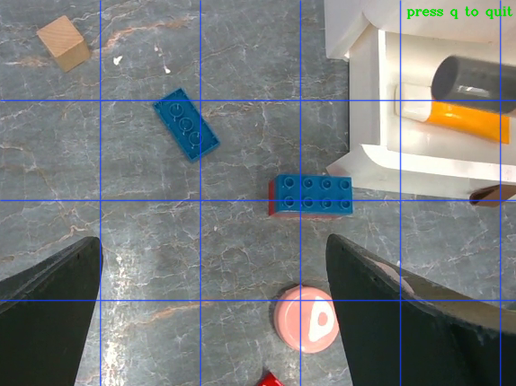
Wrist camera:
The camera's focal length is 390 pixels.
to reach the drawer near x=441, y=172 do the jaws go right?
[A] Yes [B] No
A

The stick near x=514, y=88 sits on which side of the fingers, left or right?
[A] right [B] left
A

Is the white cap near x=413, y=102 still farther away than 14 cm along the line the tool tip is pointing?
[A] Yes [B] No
A

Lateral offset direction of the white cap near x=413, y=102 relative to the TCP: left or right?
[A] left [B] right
B

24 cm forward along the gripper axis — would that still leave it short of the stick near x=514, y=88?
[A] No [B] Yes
A

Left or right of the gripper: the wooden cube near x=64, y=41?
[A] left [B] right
A

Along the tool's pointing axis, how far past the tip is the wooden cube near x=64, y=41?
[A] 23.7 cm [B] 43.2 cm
A

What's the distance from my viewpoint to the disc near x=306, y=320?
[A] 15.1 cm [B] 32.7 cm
B

